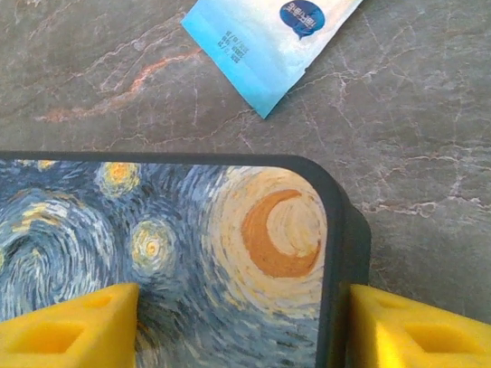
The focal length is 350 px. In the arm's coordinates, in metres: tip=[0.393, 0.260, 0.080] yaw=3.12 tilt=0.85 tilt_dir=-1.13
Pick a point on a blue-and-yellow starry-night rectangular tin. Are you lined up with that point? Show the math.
Blue-and-yellow starry-night rectangular tin: pixel (159, 227)
Spot straight below the gripper: (245, 302)
Error right in the image: about -0.019 m
Error up in the image: about 0.020 m
Image right, in the arm's axes = (cos(yaw), sin(yaw)) = (cos(3.12), sin(3.12)) = (-1.000, 0.022)
Image up, in the arm's axes = (-sin(yaw), cos(yaw)) = (-0.022, -1.000)
Move = error right * image right + error up * image up = -0.019 * (-1.000, 0.022) + 0.020 * (-0.022, -1.000) = (0.019, -0.020) m
Goal = tip + move = (0.393, 0.260) + (0.019, -0.020) = (0.412, 0.240) m
Length of the move = sqrt(0.019^2 + (-0.020)^2) = 0.028 m
Lined up (within 0.02 m)? 0.028 >= 0.02, so no
